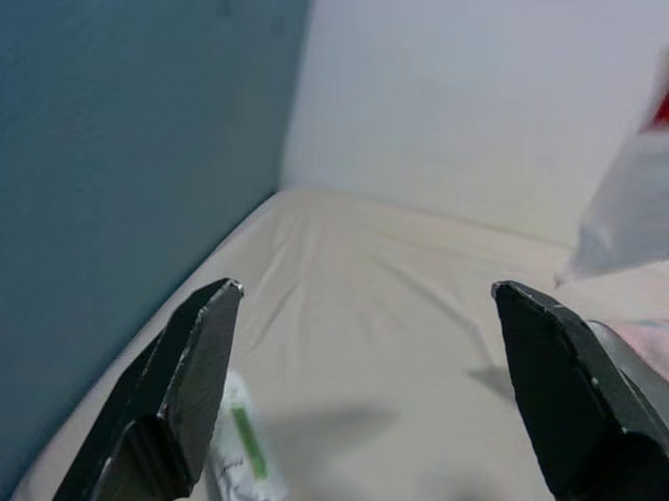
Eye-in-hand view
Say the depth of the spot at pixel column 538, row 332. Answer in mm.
Approx. 88 millimetres
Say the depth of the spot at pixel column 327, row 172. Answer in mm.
Approx. 900 millimetres
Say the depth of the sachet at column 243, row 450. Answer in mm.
Approx. 356 millimetres
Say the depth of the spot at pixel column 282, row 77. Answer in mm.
Approx. 756 millimetres
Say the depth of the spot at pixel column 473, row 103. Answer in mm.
Approx. 821 millimetres
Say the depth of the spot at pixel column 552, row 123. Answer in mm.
Approx. 818 millimetres
